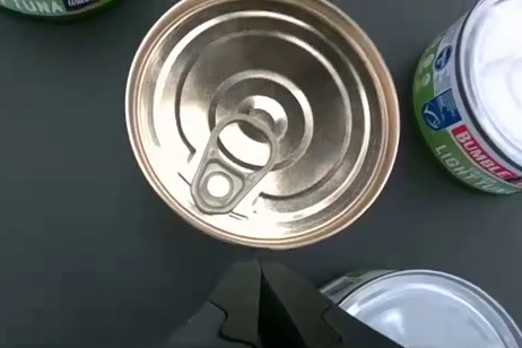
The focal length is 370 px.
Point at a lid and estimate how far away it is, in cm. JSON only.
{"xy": [262, 118], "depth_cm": 11.9}
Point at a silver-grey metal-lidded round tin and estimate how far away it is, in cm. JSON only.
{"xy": [420, 305], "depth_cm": 12.4}
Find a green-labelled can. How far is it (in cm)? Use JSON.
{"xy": [501, 68], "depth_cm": 14.3}
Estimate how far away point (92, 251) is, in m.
0.14
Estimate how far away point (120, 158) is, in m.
0.15
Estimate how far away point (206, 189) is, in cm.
11.1
